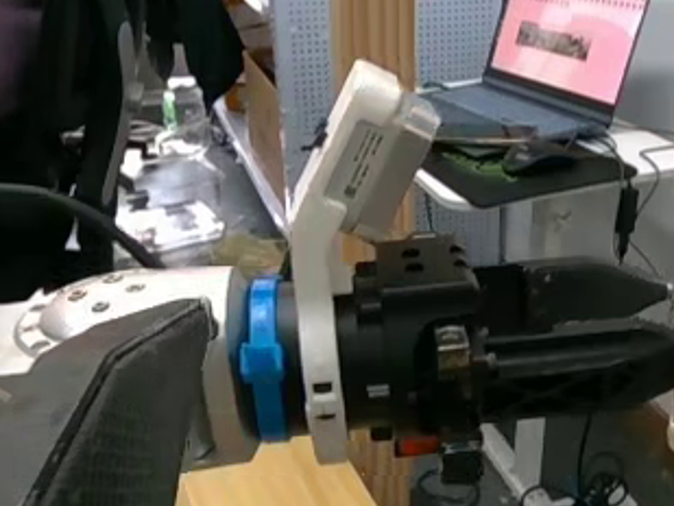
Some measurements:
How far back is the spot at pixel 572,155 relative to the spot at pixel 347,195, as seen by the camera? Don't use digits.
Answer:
thirty-seven inches
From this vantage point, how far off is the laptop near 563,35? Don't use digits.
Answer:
fifty-seven inches
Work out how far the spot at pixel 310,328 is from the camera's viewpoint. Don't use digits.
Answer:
ten inches
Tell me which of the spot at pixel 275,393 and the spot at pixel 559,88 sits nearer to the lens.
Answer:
the spot at pixel 275,393
